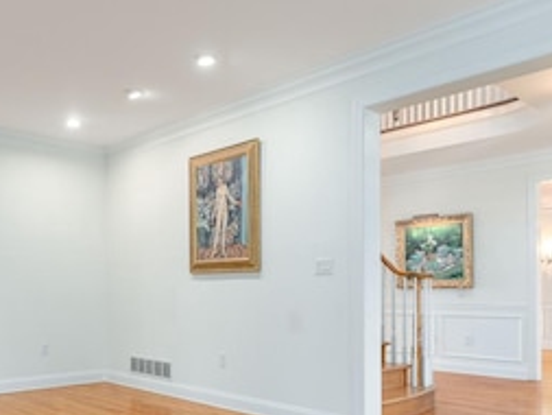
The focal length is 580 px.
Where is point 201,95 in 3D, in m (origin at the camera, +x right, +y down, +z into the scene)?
(-0.64, -0.91, 5.03)

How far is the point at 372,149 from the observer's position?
4.34 m

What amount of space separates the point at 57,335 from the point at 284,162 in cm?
324

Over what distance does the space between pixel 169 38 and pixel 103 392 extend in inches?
142

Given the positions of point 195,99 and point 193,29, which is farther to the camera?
point 195,99

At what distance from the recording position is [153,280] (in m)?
5.91

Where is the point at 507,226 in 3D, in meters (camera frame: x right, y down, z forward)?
(2.81, 0.28, 7.31)

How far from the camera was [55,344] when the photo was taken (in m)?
6.01

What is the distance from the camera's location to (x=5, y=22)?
3.66 metres

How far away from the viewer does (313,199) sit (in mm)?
4560

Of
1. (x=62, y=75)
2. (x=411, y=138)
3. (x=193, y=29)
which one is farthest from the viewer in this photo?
(x=411, y=138)

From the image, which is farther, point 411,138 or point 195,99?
point 411,138

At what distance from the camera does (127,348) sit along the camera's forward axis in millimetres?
6142

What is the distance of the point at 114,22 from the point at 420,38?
193 centimetres

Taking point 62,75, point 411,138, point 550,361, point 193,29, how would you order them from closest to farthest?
point 193,29 < point 62,75 < point 411,138 < point 550,361

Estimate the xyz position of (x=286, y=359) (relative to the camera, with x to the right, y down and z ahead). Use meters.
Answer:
(0.08, 1.23, 4.54)

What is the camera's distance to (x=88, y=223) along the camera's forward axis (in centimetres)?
648

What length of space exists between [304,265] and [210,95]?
5.48 ft

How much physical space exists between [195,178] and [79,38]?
1.90 m

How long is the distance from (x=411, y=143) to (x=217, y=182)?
2.99 m

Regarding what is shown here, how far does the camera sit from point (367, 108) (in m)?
4.29

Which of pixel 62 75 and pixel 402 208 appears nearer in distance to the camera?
pixel 62 75

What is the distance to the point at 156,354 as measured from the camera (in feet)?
18.9
